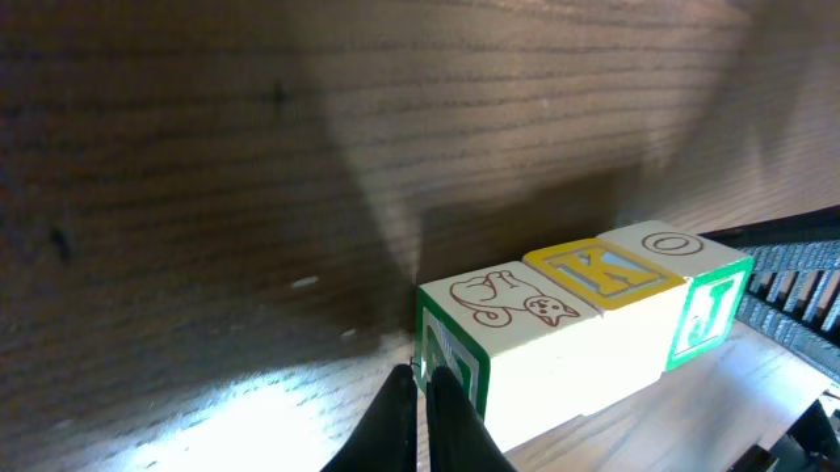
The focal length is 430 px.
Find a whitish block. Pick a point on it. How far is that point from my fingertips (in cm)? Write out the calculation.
Where the fingertips would meet: at (418, 387), depth ≈ 9.5 cm
Whitish block: at (713, 266), depth ≈ 11.2 cm
Ahead = object depth − fingertip depth = 11.2 − 9.5 = 1.7 cm
Right of the fingertips ≈ 7.8 cm
Down from the fingertips ≈ -2.6 cm
Total distance = √(ahead² + right² + down²) = √(1.7² + 7.8² + (-2.6)²) = 8.4 cm
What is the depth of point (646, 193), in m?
0.147
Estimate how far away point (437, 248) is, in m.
0.102
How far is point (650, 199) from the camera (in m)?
0.150
